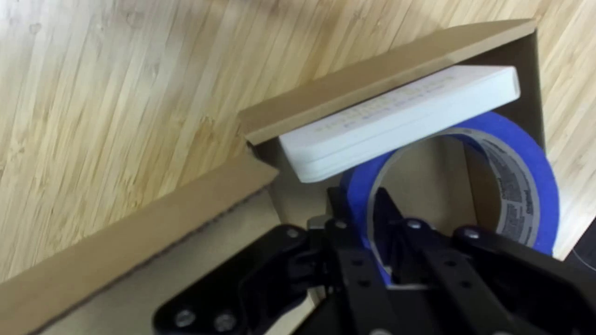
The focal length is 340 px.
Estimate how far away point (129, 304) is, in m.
0.134
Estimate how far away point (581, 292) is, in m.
0.092
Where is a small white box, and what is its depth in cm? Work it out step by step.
Pixel: (400, 123)
Endpoints: (289, 162), (516, 71)
Size in pixels = √((516 − 289)² + (162 − 71)²) = 245 px
Actual size ≈ 9.5 cm
Distance = focal length × actual size / size in pixels = 340 × 9.5 / 245 = 13.2 cm
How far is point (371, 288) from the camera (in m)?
0.086
